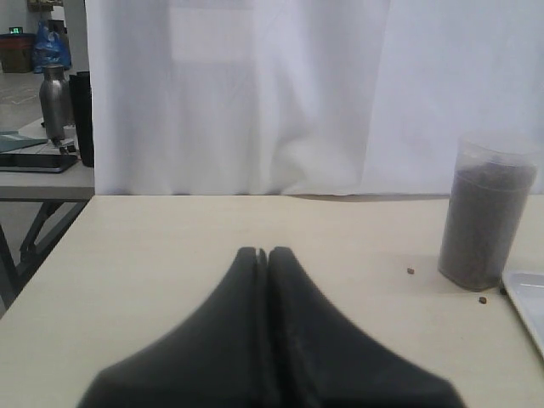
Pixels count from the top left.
Give me the range from the camera to the small green lit sign near (15, 31).
=> 3669 mm
Tell me how far into the scene pixel (257, 55) sits, measured from the camera.
=> 653 mm
In three-dimensional space, how far apart are the small green lit sign near (15, 31) and pixel (394, 262)?
=> 4164 mm
